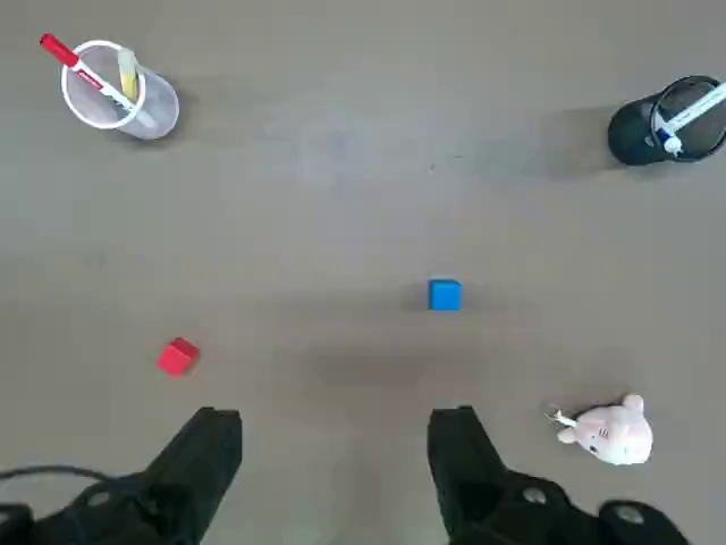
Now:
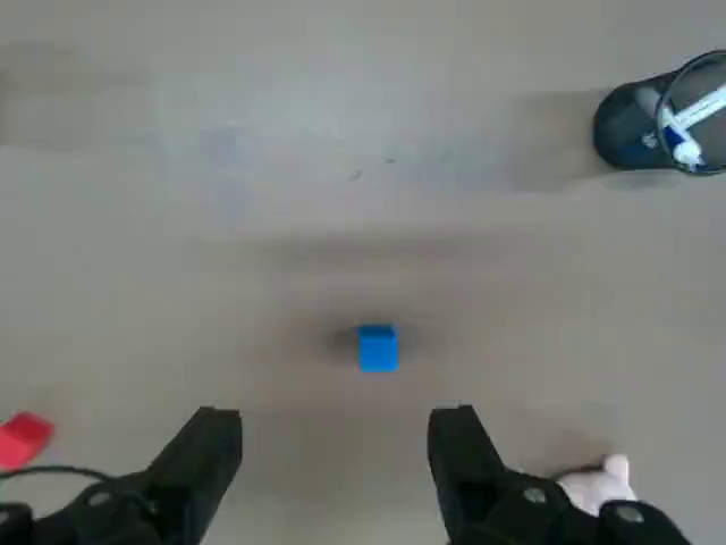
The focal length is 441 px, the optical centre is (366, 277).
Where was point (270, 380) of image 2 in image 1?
[360, 321]
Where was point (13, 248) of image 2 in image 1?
[184, 214]
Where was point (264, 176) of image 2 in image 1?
[365, 166]
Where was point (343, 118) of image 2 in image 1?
[423, 125]
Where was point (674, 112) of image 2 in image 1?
[665, 119]
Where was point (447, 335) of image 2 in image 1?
[496, 289]
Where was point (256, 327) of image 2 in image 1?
[353, 278]
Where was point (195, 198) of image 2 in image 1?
[315, 181]
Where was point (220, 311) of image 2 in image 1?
[327, 265]
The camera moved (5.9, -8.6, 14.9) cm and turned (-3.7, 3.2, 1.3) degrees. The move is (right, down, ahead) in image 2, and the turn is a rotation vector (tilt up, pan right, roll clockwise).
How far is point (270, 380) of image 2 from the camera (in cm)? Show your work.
Match in image 1: (360, 321)
Lens distortion: small
With the camera's turn undone = (360, 321) rotated by (3.7, -3.2, -1.3) degrees = (336, 293)
Disparity in y = 293 - 380 = -87 px
Pixels from centre = 293 - 277 = 16 px
Depth = (focal length * move down - pixels from centre * move ahead) / disparity = (441 * (-8.6) - 16 * 14.9) / (-87) = (-3792.6 - 238.4) / (-87) = -4031 / (-87) = 46.3 cm
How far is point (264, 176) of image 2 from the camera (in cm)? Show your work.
Match in image 1: (365, 166)
Lens distortion: small
With the camera's turn undone = (365, 166) rotated by (3.7, -3.2, -1.3) degrees = (337, 135)
Disparity in x = 337 - 264 = 73 px
Pixels from centre = 337 - 366 = -29 px
Depth = (focal length * move right - pixels from centre * move ahead) / disparity = (441 * 5.9 - (-29) * 14.9) / 73 = (2601.9 - (-432.1)) / 73 = 3034 / 73 = 41.6 cm
